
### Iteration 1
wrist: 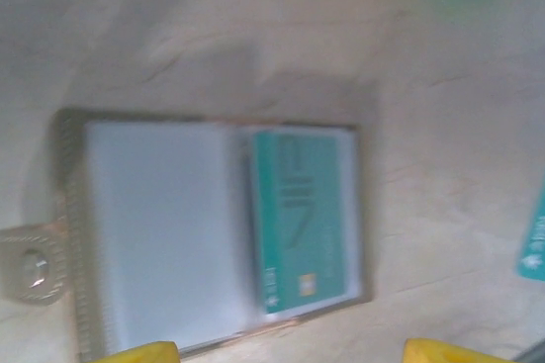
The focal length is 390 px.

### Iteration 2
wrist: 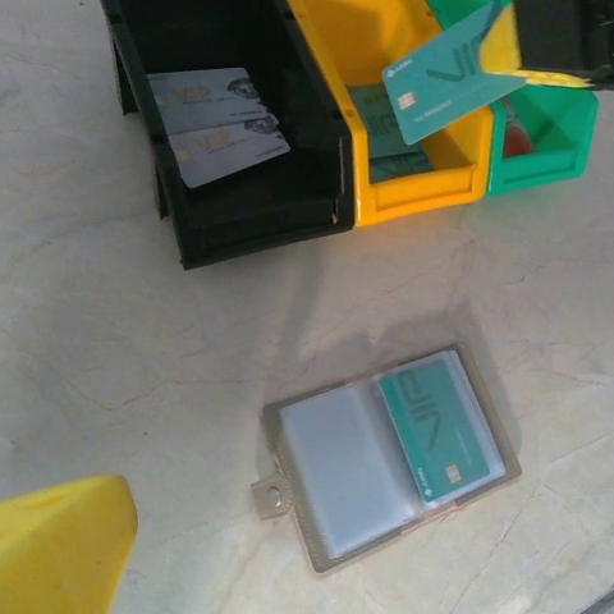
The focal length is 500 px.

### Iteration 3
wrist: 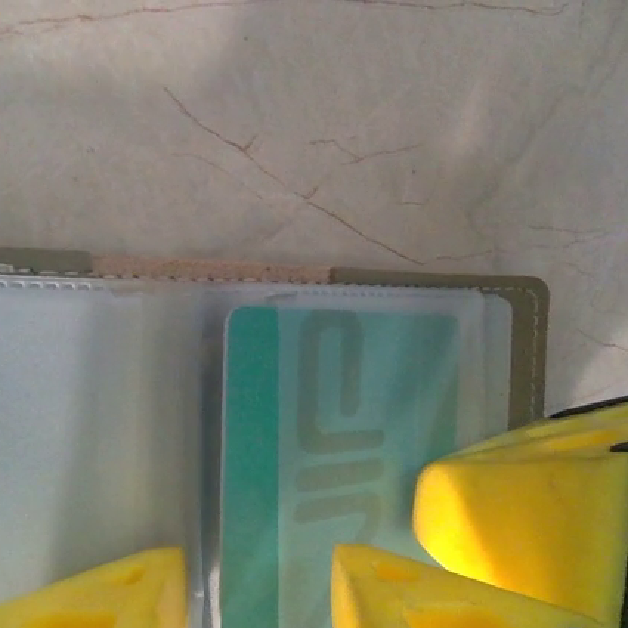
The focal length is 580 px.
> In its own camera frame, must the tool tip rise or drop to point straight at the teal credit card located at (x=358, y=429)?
up
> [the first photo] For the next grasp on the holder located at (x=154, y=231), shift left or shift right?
left
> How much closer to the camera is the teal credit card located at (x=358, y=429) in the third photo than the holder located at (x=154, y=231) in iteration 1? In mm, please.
62 mm
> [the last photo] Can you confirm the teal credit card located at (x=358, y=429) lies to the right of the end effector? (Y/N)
Y
